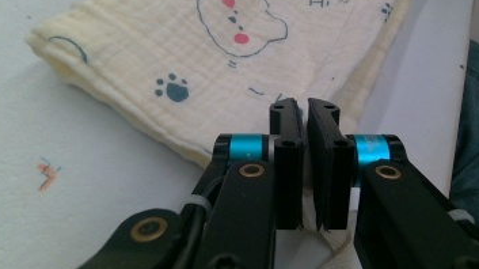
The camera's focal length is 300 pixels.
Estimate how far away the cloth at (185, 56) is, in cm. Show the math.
Actual size ≈ 17.2 cm
Opposite edges: (41, 56), (383, 56)
Apparent size = 383 − 41 = 342 px
Depth = focal length × actual size / apparent size = 300 × 17.2 / 342 = 15.1 cm
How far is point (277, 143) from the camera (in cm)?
7.9
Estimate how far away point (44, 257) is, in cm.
9.7
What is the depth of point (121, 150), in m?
0.121
